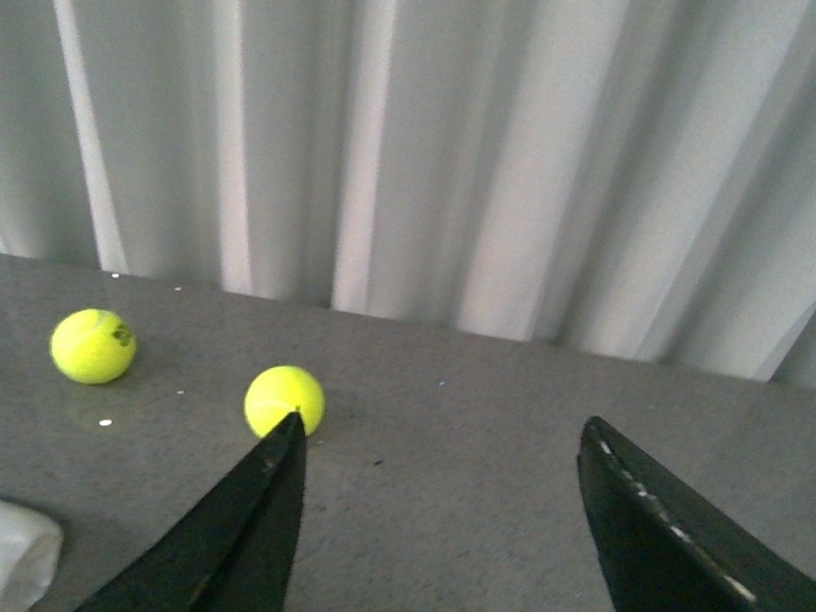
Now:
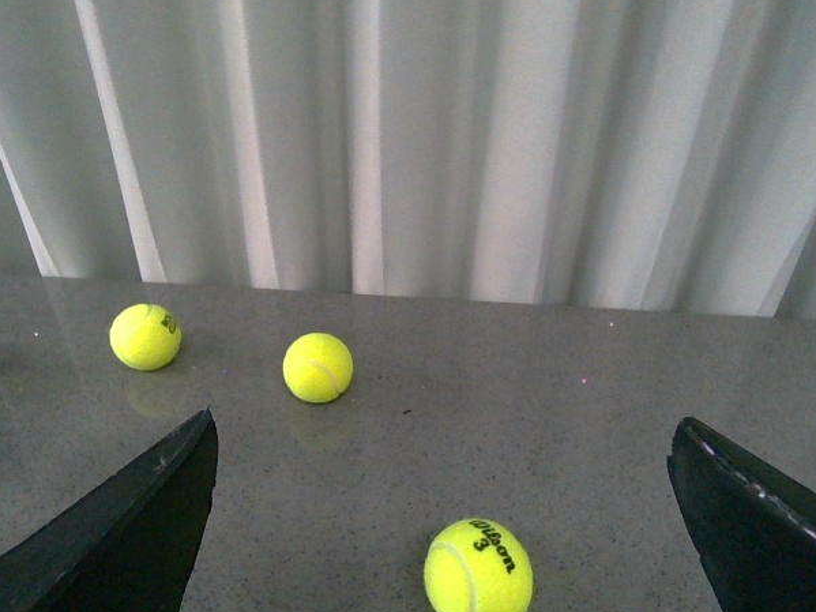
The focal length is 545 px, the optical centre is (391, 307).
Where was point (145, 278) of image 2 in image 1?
[104, 267]
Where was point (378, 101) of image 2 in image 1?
[381, 109]
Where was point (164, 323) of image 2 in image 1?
[115, 335]
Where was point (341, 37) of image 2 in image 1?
[348, 32]
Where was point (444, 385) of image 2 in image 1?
[421, 432]
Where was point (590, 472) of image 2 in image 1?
[571, 556]
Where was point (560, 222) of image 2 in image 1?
[562, 259]
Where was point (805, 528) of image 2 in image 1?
on the gripper
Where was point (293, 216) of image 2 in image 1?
[275, 220]
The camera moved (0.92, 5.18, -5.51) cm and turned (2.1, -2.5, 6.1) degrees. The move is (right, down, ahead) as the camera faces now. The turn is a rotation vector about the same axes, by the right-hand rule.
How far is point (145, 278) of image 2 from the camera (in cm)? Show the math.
In image 1: (104, 267)
Lens distortion: small
With the camera's turn undone = (104, 267) rotated by (-2.1, 2.5, -6.1) degrees = (132, 316)
Shift in y = 316 - 278 = 38 px
Pixels from centre = 316 - 307 = 9 px
Depth = (focal length · move down - pixels from centre · move ahead) / shift = (545 · 5.18 - 9 · (-5.51)) / 38 = (2823.1 - (-49.59)) / 38 = 2872.69 / 38 = 75.6 cm
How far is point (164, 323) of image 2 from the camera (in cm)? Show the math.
In image 1: (115, 335)
Lens distortion: small
With the camera's turn undone = (115, 335) rotated by (-2.1, 2.5, -6.1) degrees = (149, 382)
Shift in y = 382 - 323 = 59 px
Pixels from centre = 382 - 307 = 75 px
Depth = (focal length · move down - pixels from centre · move ahead) / shift = (545 · 5.18 - 75 · (-5.51)) / 59 = (2823.1 - (-413.25)) / 59 = 3236.35 / 59 = 54.9 cm
